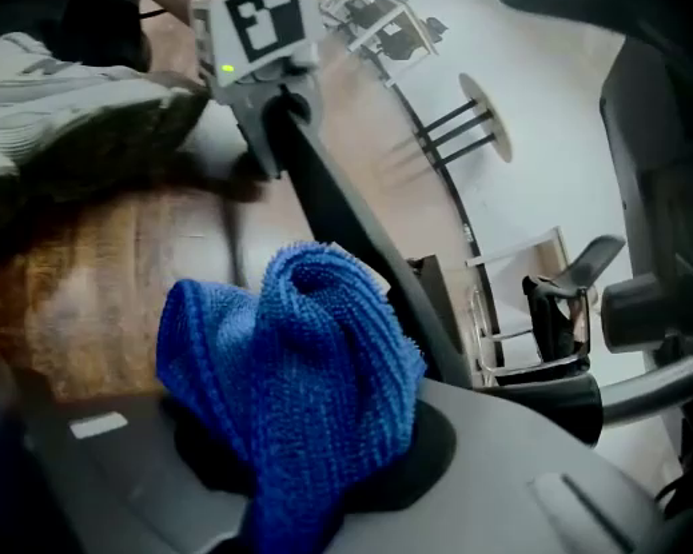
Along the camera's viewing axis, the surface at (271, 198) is 25.3 cm out.
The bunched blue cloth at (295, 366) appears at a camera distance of 6.1 cm.
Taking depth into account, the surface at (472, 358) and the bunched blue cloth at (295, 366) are 130.9 cm apart.
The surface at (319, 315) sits 6.4 cm from the camera.
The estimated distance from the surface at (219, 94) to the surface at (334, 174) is 12.3 cm.
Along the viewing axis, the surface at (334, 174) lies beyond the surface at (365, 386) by 8.8 cm.
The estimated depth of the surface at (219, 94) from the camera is 10.8 cm.
